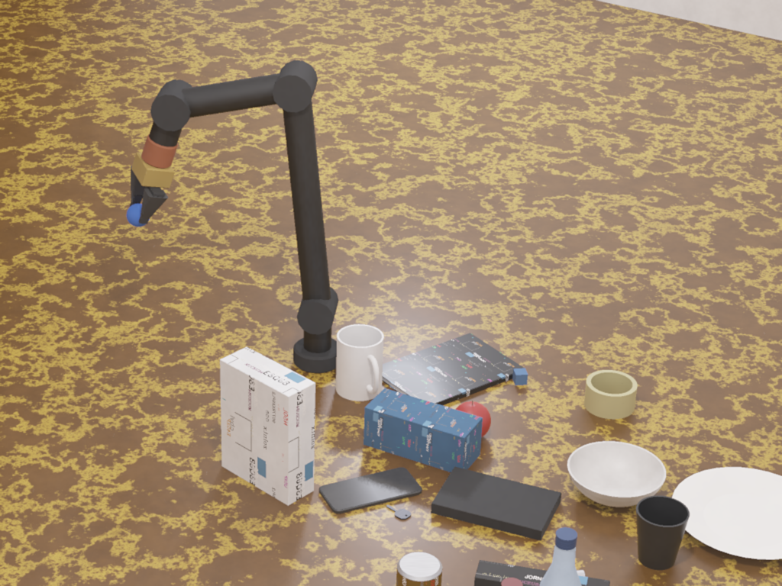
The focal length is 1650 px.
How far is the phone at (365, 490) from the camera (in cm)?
288.8
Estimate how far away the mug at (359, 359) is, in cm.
301.8
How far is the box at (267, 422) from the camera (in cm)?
278.7
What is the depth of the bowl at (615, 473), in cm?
275.0
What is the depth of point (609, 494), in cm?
268.4
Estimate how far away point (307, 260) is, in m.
2.989
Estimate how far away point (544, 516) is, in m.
2.673
